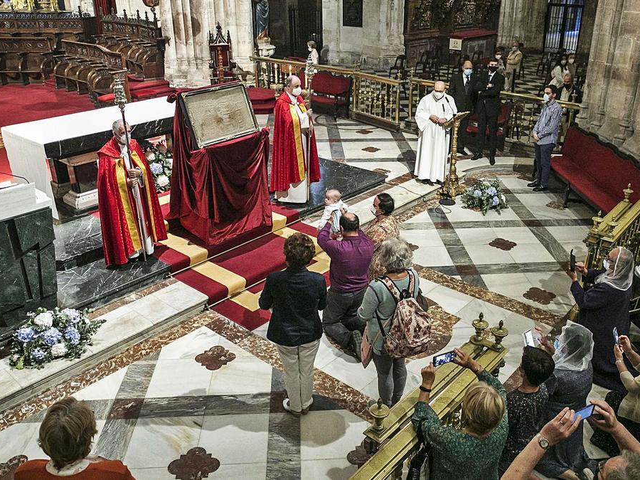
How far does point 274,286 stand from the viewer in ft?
12.5

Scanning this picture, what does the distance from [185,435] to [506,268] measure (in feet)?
13.1

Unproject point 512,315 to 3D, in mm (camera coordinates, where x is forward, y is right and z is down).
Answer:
(5552, 1892, 742)

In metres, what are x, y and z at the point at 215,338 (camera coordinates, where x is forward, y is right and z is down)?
(5.28, -0.93, 0.89)

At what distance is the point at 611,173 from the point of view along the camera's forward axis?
7.44 meters

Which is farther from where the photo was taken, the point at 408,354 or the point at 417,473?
the point at 408,354

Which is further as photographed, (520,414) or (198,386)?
(198,386)

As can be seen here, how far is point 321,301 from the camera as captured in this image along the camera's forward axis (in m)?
3.95

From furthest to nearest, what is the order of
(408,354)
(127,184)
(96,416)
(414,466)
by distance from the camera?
1. (127,184)
2. (96,416)
3. (408,354)
4. (414,466)

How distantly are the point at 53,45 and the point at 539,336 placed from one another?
55.0 ft

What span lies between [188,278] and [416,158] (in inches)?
179

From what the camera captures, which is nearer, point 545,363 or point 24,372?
point 545,363

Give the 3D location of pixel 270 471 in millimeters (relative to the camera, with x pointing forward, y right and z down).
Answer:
(3845, -323, 1534)

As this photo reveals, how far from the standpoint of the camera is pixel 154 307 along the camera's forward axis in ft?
18.1

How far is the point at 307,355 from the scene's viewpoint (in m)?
4.05

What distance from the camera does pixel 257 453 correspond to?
4.01m

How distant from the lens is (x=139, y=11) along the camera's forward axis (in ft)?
64.4

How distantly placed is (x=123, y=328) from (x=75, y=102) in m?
9.79

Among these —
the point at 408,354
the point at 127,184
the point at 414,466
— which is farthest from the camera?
the point at 127,184

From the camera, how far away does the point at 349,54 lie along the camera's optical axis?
1648cm

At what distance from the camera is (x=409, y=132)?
1142 centimetres

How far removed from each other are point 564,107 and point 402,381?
7.10 meters

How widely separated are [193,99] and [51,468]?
437cm
